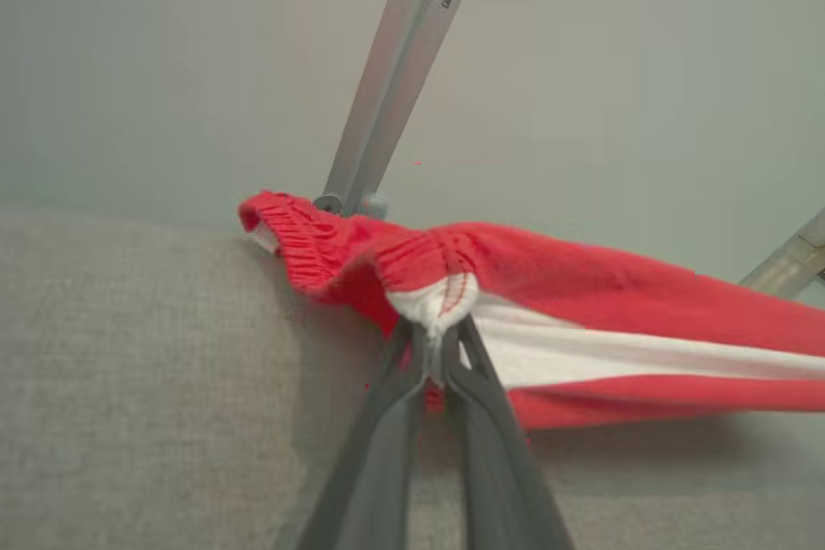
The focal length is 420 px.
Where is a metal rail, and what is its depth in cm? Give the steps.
Position in the image: (386, 95)
Edges: (355, 91), (411, 111)
Apparent span = √((411 - 355)² + (111 - 91)²) = 59 px
True span ≈ 5.7 cm
Depth = focal length · true span / apparent span = 420 · 5.7 / 59 = 40.6 cm
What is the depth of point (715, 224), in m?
0.695
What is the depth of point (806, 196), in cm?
71.3
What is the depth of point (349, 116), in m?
0.394
